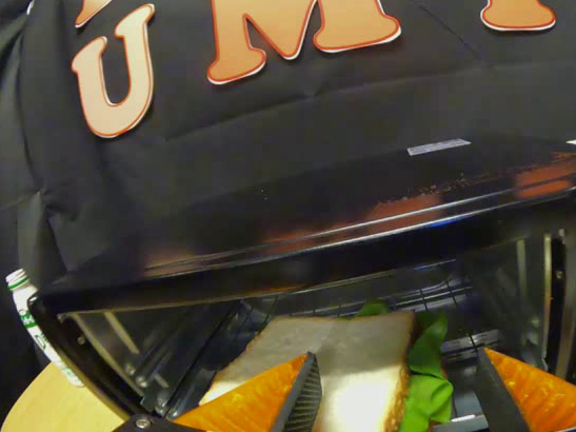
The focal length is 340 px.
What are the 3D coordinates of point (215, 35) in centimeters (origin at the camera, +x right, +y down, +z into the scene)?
(-15.7, -36.3, 53.8)

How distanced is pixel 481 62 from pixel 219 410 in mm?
584

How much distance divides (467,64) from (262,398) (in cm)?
55.9

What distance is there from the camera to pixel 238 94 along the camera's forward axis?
0.559 metres

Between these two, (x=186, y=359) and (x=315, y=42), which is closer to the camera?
(x=186, y=359)

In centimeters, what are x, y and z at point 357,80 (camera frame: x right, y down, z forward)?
(9.7, -24.5, 49.8)

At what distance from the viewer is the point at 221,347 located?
0.267 meters

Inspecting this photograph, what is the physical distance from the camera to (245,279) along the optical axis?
0.107 m

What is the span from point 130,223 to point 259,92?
0.429 metres

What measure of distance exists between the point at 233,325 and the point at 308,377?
18.6cm

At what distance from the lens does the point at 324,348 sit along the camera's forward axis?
6.71 inches

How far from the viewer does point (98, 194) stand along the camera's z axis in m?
0.720

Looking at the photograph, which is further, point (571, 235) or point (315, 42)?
point (315, 42)

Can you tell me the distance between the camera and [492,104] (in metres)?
0.449

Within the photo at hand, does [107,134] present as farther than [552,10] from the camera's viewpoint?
Yes

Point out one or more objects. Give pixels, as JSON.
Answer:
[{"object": "black toaster oven", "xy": [444, 193]}, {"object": "bottle", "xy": [21, 295]}]

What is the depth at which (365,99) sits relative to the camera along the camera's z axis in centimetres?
50.2

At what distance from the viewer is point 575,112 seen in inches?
16.00
